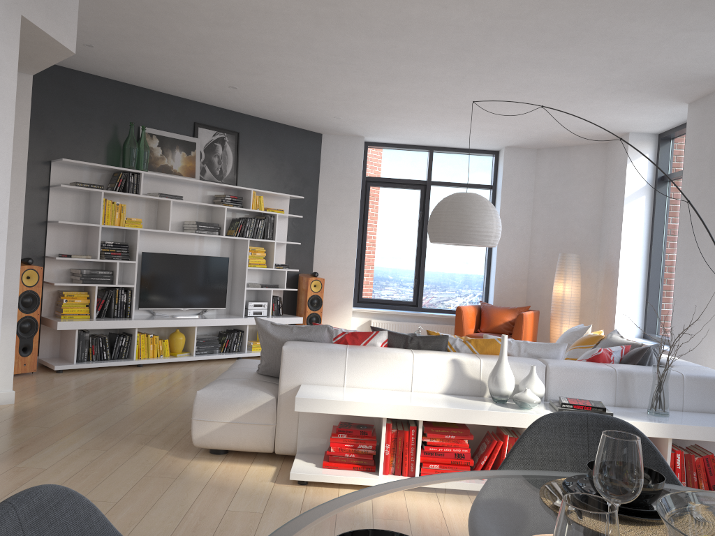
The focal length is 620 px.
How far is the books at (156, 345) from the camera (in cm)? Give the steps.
Edges: (155, 335), (155, 358)
Actual size ≈ 24.9 cm
Apparent size = 358 - 335 = 23 px
Distance from the camera = focal length × actual size / apparent size = 620 × 24.9 / 23 = 671.2 cm
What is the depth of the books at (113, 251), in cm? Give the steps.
Edges: (100, 250), (129, 251)
Actual size ≈ 29.8 cm
Apparent size = √((129 - 100)² + (251 - 250)²) = 29 px
Distance from the camera = focal length × actual size / apparent size = 620 × 29.8 / 29 = 637.1 cm
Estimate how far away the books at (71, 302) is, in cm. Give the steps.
Edges: (56, 302), (89, 303)
Actual size ≈ 33.0 cm
Apparent size = √((89 - 56)² + (303 - 302)²) = 33 px
Distance from the camera = focal length × actual size / apparent size = 620 × 33.0 / 33 = 620.0 cm
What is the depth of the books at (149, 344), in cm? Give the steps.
Edges: (149, 334), (150, 358)
Actual size ≈ 26.3 cm
Apparent size = √((150 - 149)² + (358 - 334)²) = 24 px
Distance from the camera = focal length × actual size / apparent size = 620 × 26.3 / 24 = 679.4 cm
